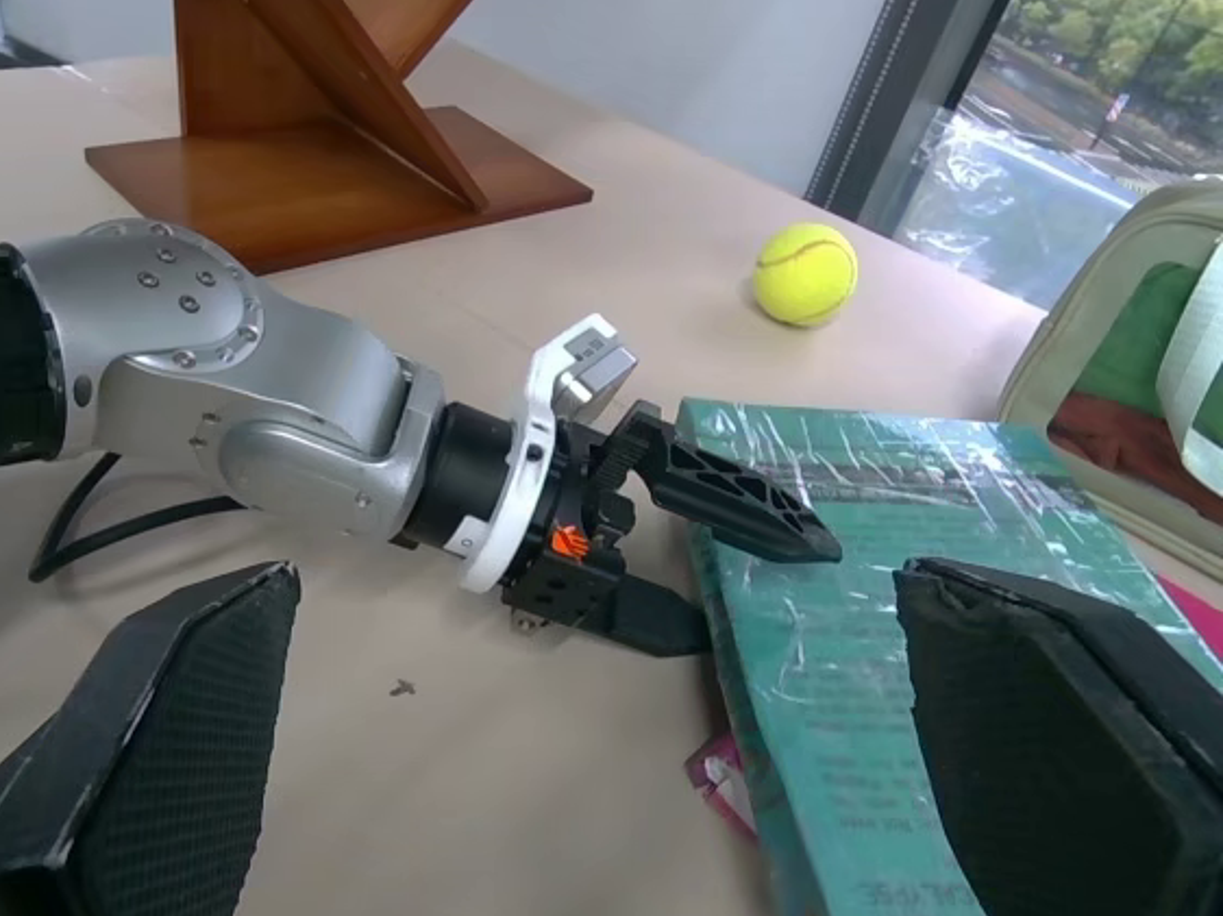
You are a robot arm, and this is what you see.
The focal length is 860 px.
Would the NumPy slice img[:, img.shape[1] // 2:] include the yellow ball? Answer in JSON. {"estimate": "yes"}
Poking the yellow ball so it moves away from the image's vertical centre line: left or right side? Answer in JSON. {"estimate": "left"}
